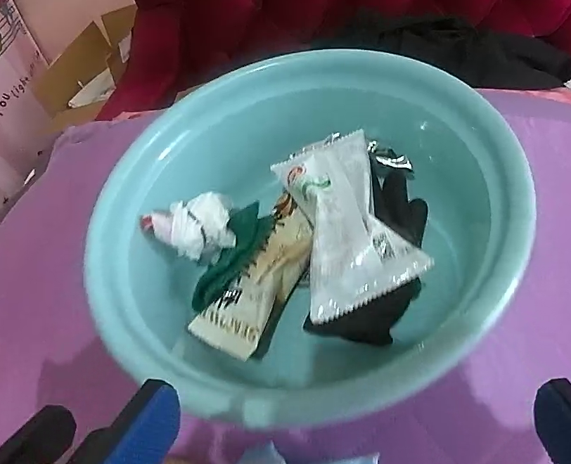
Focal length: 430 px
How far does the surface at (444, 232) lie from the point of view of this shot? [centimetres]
29.3

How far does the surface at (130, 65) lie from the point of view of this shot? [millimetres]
981

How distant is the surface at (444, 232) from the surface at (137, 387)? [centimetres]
25.1

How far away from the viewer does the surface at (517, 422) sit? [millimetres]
211

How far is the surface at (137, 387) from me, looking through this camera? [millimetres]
293

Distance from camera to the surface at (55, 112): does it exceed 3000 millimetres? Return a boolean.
False

